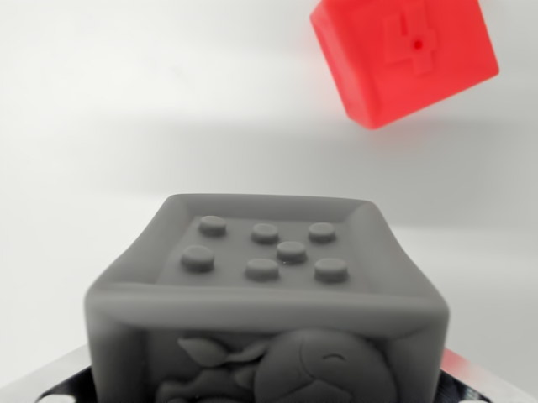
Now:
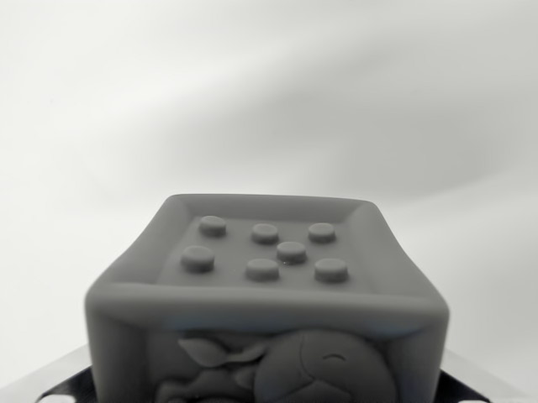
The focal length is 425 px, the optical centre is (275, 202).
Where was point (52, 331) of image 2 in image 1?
out of view
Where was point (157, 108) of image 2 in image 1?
[121, 207]
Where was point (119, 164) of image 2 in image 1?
[68, 235]
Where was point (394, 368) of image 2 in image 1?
on the gripper
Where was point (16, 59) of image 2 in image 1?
[15, 119]
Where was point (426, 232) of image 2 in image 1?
hidden
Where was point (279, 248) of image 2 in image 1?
moved
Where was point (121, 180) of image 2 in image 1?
[63, 247]
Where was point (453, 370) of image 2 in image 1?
on the gripper
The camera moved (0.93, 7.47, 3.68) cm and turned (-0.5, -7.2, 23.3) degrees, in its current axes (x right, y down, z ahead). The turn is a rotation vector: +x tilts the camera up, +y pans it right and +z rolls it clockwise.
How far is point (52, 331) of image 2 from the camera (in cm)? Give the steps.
Same point in image 1: out of view, so can't triangulate
Depth ≈ 24.8 cm
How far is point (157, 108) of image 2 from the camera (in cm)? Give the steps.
Same point in image 1: (121, 207)
Lens distortion: small
Without the rotation = (121, 207) rotated by (0.5, 7.2, -23.3) degrees = (191, 251)
Shift in y = 251 − 108 = 143 px
Pixels from centre = 251 − 202 = 49 px
Depth = (focal length × move down − pixels from centre × move ahead) / shift = (425 × 7.47 − 49 × 3.68) / 143 = (3174.75 − 180.32) / 143 = 2994.43 / 143 = 20.9 cm
